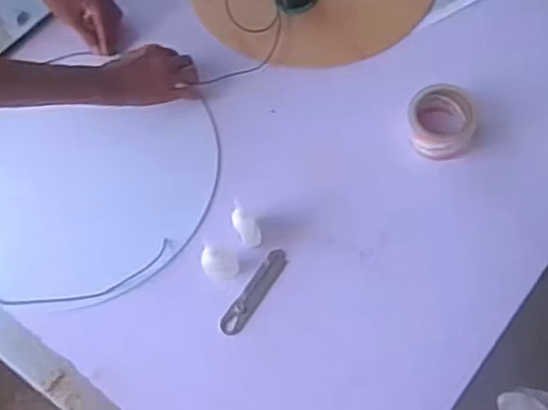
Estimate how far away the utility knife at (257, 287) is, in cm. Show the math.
Edges: (283, 251), (224, 334)
Actual span across the view ~ 13.4 cm
Apparent span = sqrt((283 - 224)**2 + (334 - 251)**2) = 102 px
Focal length ~ 640 px
Distance from the camera = focal length * actual span / apparent span = 640 * 13.4 / 102 = 84.1 cm
